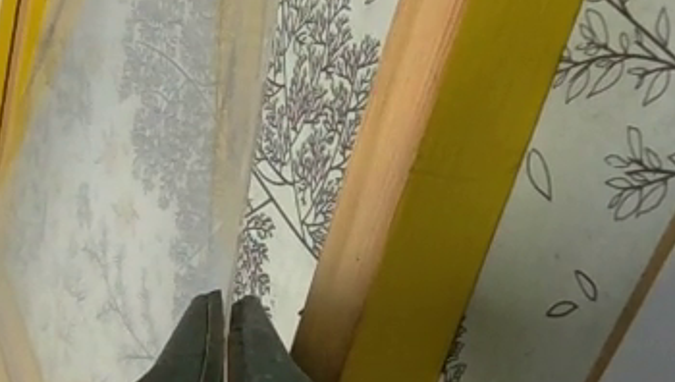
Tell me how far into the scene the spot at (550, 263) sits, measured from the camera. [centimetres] It's about 12.3 centimetres away.
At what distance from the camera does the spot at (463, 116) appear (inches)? 4.7 inches or so.
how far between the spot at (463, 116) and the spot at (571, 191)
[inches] Just about 0.7 inches.
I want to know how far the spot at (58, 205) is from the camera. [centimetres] Close to 33.8 centimetres.
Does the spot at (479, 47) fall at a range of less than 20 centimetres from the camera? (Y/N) Y
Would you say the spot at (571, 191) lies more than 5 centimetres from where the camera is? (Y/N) Y
